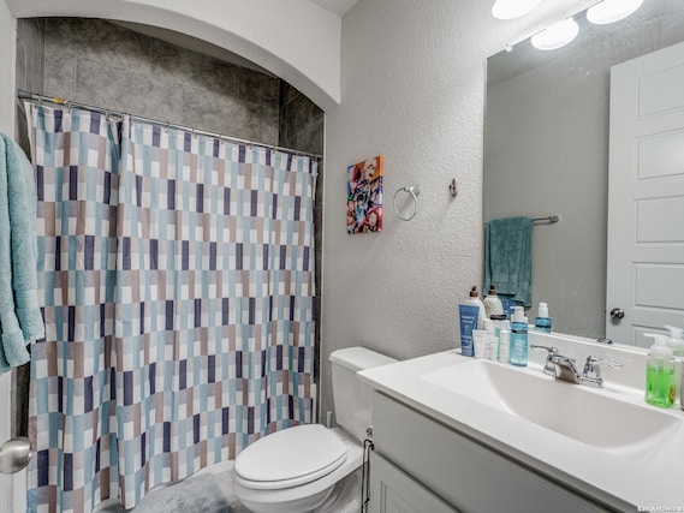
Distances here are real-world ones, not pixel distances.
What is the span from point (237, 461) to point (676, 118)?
68.1 inches

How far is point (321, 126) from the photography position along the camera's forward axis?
82.7 inches

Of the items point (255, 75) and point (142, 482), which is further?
point (255, 75)

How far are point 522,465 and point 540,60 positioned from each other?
3.81 feet

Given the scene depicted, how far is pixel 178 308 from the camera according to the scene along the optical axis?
1697 mm

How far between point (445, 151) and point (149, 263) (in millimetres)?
1437

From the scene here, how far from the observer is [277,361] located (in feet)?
6.66

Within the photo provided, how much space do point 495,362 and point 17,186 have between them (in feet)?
4.68

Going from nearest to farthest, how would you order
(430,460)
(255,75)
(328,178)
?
(430,460) < (328,178) < (255,75)

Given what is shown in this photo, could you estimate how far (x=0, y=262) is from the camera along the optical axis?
0.84 m

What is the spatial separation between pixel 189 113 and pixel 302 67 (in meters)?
0.88

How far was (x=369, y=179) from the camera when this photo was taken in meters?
1.67

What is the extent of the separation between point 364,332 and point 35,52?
2104 millimetres

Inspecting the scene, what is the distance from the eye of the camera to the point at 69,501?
56.9 inches

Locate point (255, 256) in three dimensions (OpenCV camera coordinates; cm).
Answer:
(-49, 0, 192)

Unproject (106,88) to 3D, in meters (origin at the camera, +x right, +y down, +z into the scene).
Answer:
(-1.35, -0.97, 1.98)

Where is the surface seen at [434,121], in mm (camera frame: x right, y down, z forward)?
(386, -556, 1360)

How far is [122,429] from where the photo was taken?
1527mm

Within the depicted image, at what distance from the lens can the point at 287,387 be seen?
2.06 metres

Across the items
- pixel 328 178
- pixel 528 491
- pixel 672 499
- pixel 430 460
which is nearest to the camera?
pixel 672 499

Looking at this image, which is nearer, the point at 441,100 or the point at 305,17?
the point at 441,100

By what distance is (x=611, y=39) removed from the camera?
90cm
